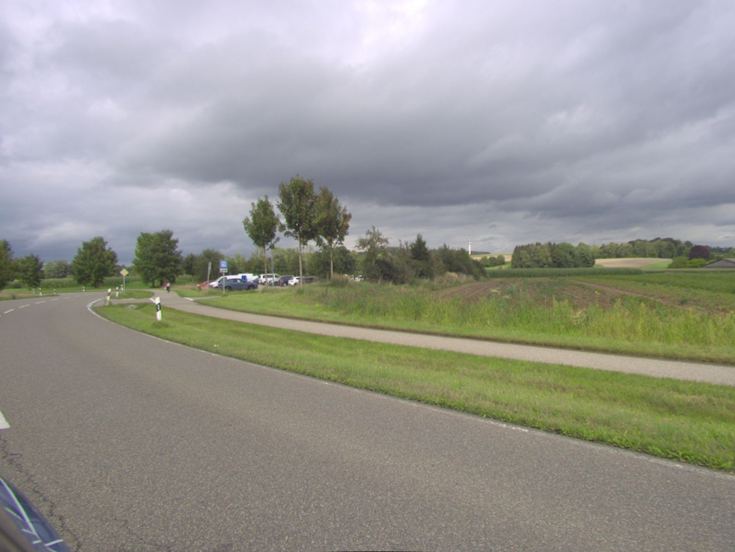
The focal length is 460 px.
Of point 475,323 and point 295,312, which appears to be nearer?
point 475,323

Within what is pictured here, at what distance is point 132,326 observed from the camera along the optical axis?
16436 mm

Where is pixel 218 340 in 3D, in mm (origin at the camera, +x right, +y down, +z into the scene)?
(-4021, 1684, 12513)

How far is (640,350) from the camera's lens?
32.1 ft

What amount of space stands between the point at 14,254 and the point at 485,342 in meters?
73.8

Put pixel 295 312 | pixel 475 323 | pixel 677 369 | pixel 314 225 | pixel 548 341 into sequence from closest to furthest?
pixel 677 369
pixel 548 341
pixel 475 323
pixel 295 312
pixel 314 225

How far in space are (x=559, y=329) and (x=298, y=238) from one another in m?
18.4

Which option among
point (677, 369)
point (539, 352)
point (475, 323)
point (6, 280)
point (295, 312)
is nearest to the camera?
point (677, 369)

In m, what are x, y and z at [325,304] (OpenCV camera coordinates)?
(-2.25, 1.49, 24.78)

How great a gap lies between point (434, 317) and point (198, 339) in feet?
25.2

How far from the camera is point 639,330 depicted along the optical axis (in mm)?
11013

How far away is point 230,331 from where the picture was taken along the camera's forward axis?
50.1 ft

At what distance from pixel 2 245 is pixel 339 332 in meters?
69.2

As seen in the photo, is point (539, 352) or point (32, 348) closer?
point (539, 352)

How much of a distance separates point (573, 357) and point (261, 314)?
16.4 m

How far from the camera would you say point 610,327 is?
37.1 ft

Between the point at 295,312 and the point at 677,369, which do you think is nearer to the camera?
the point at 677,369

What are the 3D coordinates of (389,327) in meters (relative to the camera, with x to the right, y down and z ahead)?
(0.74, 1.67, 15.36)

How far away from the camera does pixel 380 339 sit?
42.4 ft

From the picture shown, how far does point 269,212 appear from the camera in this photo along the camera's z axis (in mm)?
34213

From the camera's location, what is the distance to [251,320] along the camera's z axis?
785 inches

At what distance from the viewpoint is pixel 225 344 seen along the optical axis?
11.3 metres

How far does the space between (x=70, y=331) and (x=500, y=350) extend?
1381 cm
